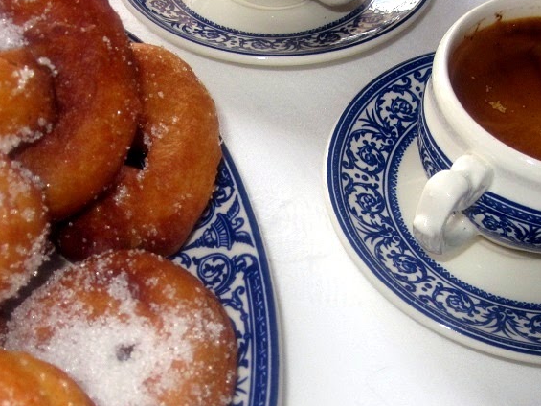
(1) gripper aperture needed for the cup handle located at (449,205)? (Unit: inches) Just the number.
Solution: 0.8
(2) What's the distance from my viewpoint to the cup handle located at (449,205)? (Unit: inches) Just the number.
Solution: 10.9
